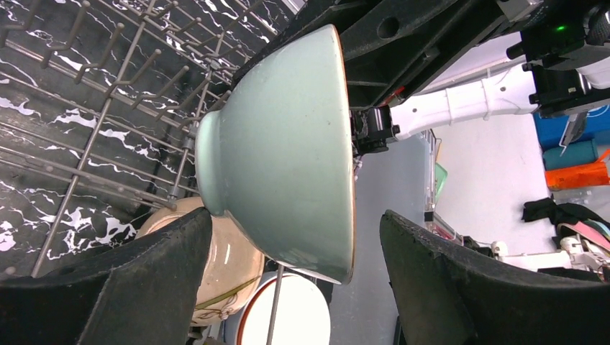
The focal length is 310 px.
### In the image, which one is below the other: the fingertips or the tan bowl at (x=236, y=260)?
The tan bowl at (x=236, y=260) appears below the fingertips in the image.

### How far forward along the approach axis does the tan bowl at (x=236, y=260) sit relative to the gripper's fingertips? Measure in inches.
1.0 in ahead.

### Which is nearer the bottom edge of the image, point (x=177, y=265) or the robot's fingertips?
Point (x=177, y=265) is closer to the bottom edge than the robot's fingertips.

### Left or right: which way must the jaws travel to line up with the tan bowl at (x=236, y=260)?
Left!

